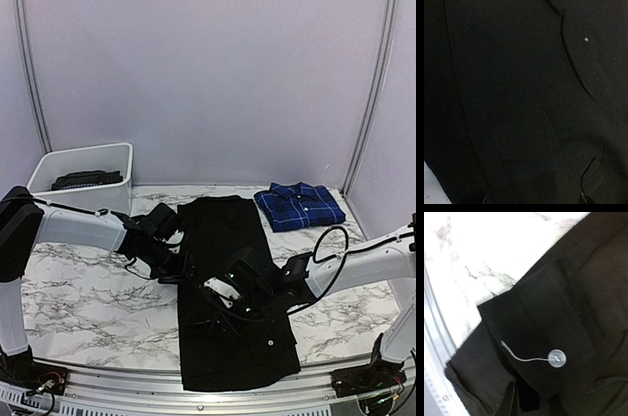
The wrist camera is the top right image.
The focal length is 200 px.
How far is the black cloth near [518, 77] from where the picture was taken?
about 0.100m

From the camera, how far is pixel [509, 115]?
about 0.100m

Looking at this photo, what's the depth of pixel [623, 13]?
about 0.132m

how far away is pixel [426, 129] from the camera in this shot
about 0.085m

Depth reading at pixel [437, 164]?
about 0.089m

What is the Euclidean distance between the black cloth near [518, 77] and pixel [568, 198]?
about 0.093m

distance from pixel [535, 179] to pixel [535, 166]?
about 0.009m

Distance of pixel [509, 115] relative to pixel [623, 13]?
about 0.119m

